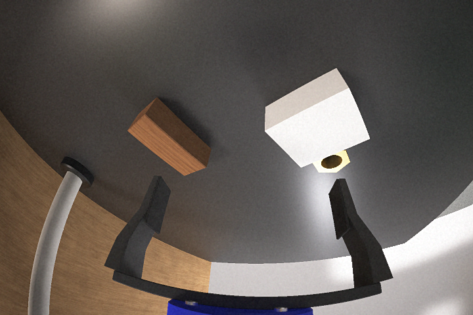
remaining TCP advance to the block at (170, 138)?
Approx. 6.2 centimeters
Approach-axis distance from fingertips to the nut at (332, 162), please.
Approx. 7.6 centimeters
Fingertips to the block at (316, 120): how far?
Approx. 7.4 centimeters
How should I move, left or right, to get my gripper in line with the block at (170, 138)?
Left
